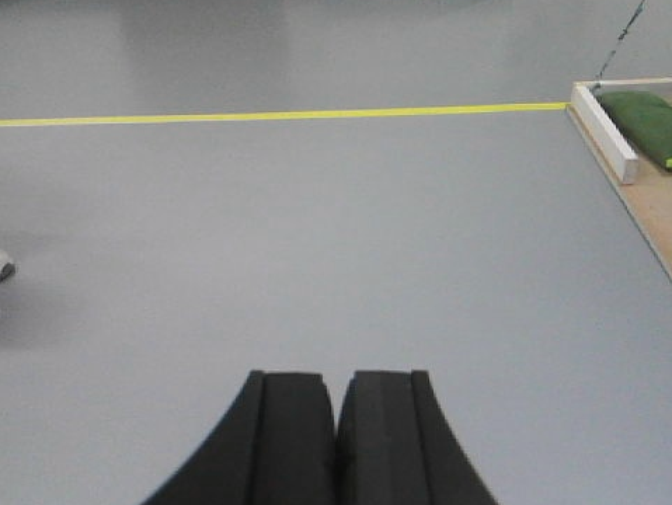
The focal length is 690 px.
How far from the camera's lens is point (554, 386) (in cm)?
129.3

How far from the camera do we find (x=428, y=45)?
2.825 meters

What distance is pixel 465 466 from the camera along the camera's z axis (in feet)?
0.393

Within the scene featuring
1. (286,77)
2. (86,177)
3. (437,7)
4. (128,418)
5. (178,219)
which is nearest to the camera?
(128,418)

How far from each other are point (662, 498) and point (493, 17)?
2.446m

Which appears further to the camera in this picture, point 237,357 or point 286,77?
point 286,77

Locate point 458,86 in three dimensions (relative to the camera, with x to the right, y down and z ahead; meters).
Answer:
(0.436, -0.596, 2.476)

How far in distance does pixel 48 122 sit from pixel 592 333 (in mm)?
1915

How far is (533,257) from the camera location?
1.620m

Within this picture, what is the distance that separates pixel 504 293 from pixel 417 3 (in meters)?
2.202

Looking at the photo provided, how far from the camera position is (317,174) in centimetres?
199.8

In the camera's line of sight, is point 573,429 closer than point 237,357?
Yes

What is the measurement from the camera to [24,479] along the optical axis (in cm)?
119.3

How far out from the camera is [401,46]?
111.90 inches

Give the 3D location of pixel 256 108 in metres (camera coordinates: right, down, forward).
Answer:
(-0.278, -0.501, 2.408)

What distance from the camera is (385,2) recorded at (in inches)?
132.23

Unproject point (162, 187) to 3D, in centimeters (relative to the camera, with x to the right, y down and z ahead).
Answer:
(-49.9, -18.8, 199.4)

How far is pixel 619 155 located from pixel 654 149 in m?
0.127

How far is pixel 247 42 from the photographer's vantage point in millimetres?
2983

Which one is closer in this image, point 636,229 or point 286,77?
point 636,229

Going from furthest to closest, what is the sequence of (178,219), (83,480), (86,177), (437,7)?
1. (437,7)
2. (86,177)
3. (178,219)
4. (83,480)

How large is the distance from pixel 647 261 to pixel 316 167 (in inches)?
36.68

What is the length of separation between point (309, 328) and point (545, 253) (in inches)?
23.46
